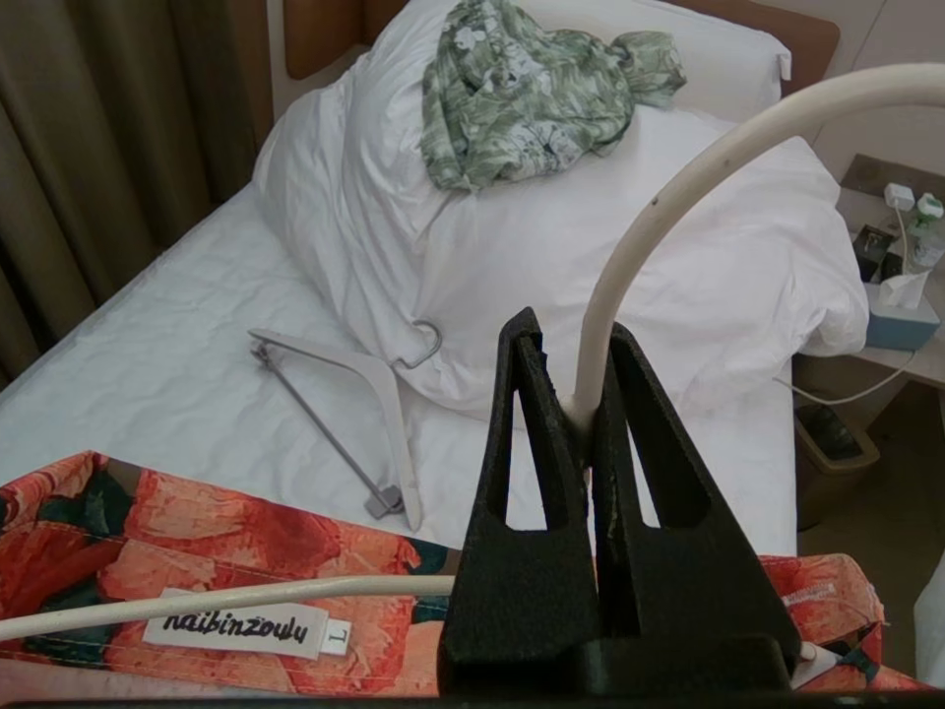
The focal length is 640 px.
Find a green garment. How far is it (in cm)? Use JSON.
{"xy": [534, 92], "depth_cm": 92.4}
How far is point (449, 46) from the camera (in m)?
0.939
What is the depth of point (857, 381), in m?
1.429
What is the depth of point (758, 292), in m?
1.004
